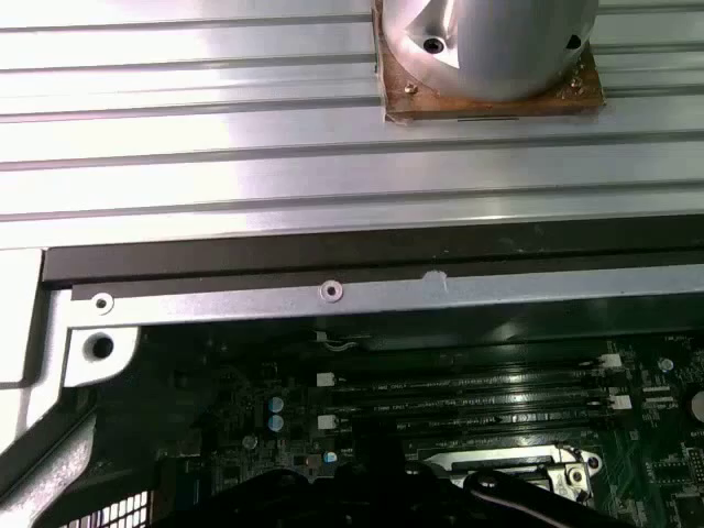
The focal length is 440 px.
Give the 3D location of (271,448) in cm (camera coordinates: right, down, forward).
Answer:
(-4.0, 9.1, 22.0)

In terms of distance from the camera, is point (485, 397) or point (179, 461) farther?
point (485, 397)

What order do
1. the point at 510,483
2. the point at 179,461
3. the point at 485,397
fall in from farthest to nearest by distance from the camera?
the point at 485,397 → the point at 179,461 → the point at 510,483

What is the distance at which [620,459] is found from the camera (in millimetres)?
214

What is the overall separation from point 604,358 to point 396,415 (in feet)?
0.372

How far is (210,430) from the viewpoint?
0.215 meters

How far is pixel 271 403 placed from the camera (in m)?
0.223

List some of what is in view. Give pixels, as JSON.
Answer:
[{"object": "socket", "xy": [516, 469]}]

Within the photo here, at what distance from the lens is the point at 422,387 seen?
0.749 feet

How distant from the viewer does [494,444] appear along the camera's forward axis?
8.77 inches

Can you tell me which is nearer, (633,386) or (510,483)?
(510,483)

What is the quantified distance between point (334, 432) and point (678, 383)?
0.179 metres

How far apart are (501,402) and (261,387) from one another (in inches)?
4.92

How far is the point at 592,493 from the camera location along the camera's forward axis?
21.0cm

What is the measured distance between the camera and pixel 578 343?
228 mm

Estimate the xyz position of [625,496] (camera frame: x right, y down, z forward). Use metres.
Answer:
(0.134, 0.111, 0.210)

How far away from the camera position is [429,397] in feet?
0.746

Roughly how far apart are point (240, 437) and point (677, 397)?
22.4 cm
